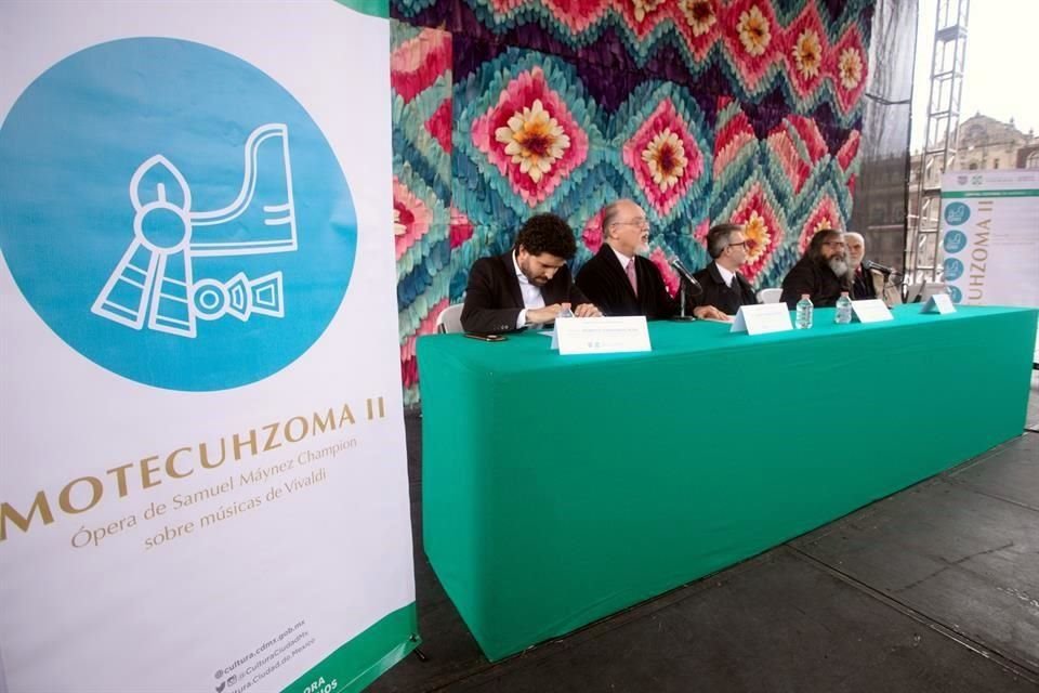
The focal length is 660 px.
[request] What's the depth of the black suit jacket @ 507,295 in this frame?
Options: 1.09 metres | 1.59 metres | 2.33 metres | 0.74 metres
[reply] 2.33 metres
[request] For this image, determine the depth of the seated man @ 630,270.
Options: 2.71 metres | 3.80 metres | 1.93 metres | 1.37 metres
[reply] 2.71 metres
[request] Let me know how far beyond point 292,499 the man with curly hair @ 525,282 sits along the viewing direction.
Options: 0.63 metres | 1.14 metres
[reply] 1.14 metres
[request] how far away is the white name card @ 601,335 from the camera in this shot
Options: 1.61 metres | 0.52 metres | 0.29 metres | 0.91 metres
[reply] 1.61 metres
[request] what depth is point 505,290 at
Options: 3.79 metres | 2.33 metres
[reply] 2.33 metres
[request] If you measured from the camera, would point 712,532 or point 467,64 be closer?
Options: point 467,64 | point 712,532
[reply] point 712,532
[request] How much distance lies between the black suit jacket @ 507,295 and the seated man @ 630,270, point to point?
Options: 1.12 metres | 0.64 metres
[reply] 0.64 metres
